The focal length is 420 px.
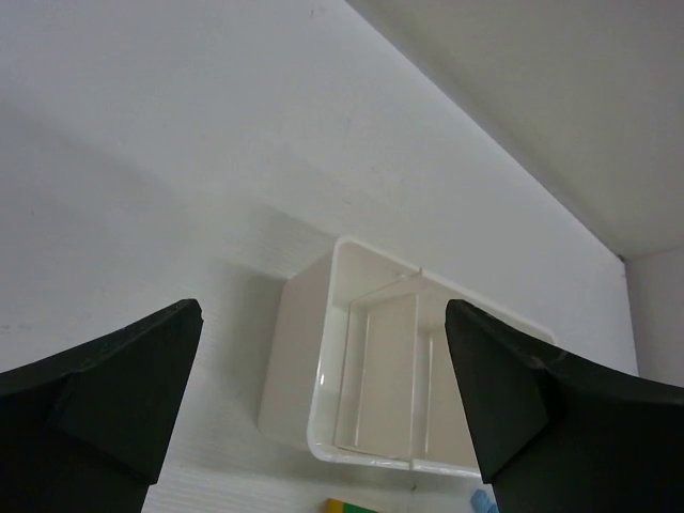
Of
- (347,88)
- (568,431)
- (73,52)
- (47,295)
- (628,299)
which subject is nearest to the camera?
(568,431)

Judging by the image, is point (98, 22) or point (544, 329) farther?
point (544, 329)

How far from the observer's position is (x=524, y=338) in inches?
4.08

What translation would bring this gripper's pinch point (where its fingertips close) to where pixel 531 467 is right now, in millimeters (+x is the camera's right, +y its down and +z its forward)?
(44, 26, -65)

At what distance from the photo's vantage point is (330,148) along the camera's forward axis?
429 millimetres

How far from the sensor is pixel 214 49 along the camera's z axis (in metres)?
0.372

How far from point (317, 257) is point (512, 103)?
1.454 feet

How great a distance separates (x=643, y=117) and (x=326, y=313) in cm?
61.7

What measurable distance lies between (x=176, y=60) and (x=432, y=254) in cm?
32.0

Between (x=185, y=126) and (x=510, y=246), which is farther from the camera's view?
(x=510, y=246)

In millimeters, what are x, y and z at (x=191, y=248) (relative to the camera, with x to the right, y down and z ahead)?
(-114, -11, 312)

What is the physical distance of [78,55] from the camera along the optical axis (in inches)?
11.73

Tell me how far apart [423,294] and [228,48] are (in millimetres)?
285

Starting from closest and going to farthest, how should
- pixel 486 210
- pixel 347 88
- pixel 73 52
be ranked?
pixel 73 52 < pixel 347 88 < pixel 486 210

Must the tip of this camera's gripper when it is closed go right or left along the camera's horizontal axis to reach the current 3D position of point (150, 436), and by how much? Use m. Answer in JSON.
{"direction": "left", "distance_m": 0.045}

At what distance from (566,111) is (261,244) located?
0.533 meters

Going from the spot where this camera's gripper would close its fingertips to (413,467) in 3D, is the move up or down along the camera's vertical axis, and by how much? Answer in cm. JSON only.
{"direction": "down", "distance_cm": 11.4}

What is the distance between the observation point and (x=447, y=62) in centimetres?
59.3

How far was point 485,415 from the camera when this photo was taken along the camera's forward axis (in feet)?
0.362

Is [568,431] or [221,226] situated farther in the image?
[221,226]

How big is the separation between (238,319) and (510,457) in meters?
0.255

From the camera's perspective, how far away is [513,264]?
588 mm

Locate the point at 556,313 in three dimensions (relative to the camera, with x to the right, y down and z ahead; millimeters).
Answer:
(320, 77, 626)

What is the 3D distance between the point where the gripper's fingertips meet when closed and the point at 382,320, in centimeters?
23.0

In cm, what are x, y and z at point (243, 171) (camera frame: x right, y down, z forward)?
(-8.7, -7.8, 35.7)

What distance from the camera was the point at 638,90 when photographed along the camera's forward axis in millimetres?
570

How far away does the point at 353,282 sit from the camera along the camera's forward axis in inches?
13.46
